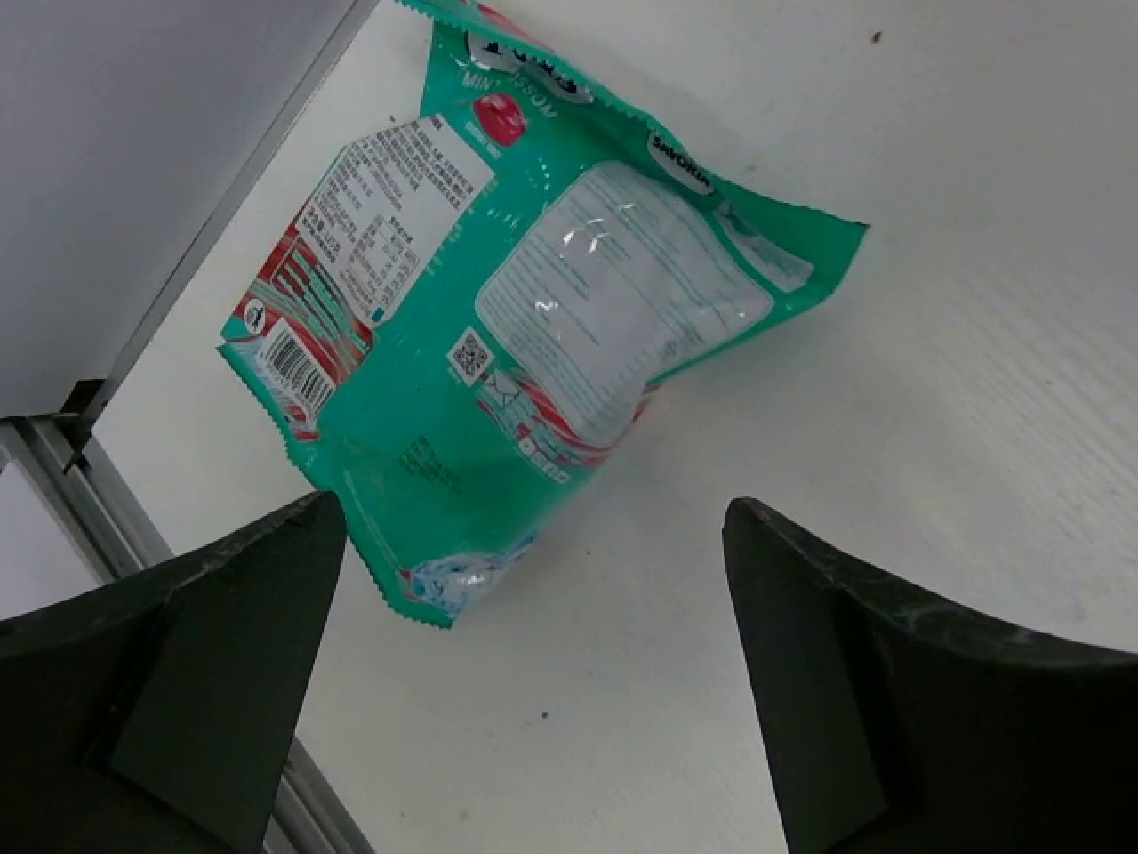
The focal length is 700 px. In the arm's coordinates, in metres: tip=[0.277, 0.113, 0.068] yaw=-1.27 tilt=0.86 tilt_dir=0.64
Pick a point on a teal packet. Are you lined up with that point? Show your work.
Teal packet: pixel (488, 285)
Going straight down, the gripper lands at: (588, 486)
Offset right in the picture: about -0.026 m
Offset up in the picture: about 0.052 m
Picture right, in the arm's axes = (cos(yaw), sin(yaw)) = (cos(-1.27), sin(-1.27)) = (0.296, -0.955)
Picture up, in the arm's axes = (-sin(yaw), cos(yaw)) = (0.955, 0.296)
Move = offset right * picture right + offset up * picture up = -0.026 * (0.296, -0.955) + 0.052 * (0.955, 0.296) = (0.042, 0.040) m
New position = tip + move = (0.277, 0.113) + (0.042, 0.040) = (0.319, 0.153) m
Length of the move = sqrt(0.042^2 + 0.040^2) = 0.058 m
Lined up (within 0.02 m)? 0.058 >= 0.02, so no
